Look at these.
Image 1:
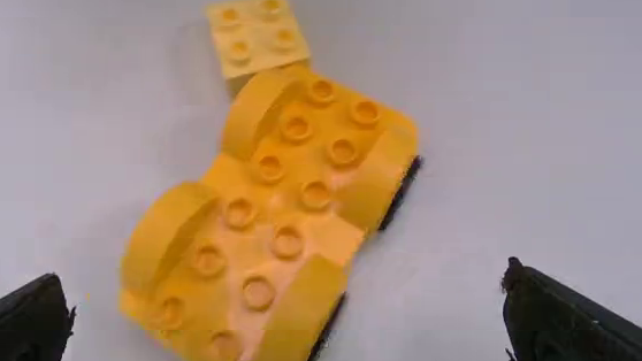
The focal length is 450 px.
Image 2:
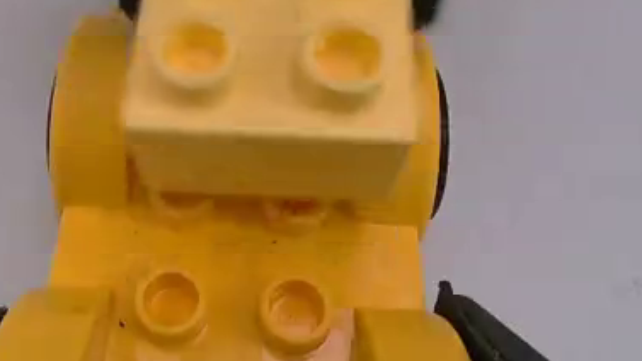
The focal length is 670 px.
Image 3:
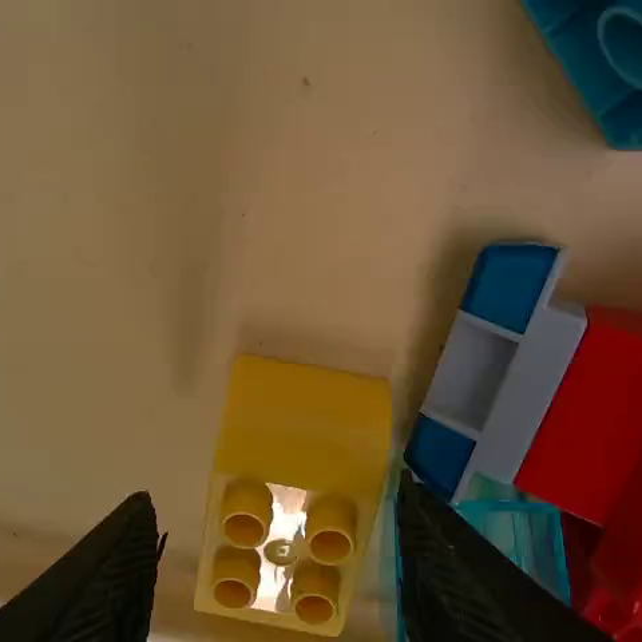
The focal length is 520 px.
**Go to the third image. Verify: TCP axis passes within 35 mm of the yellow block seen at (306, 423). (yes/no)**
yes

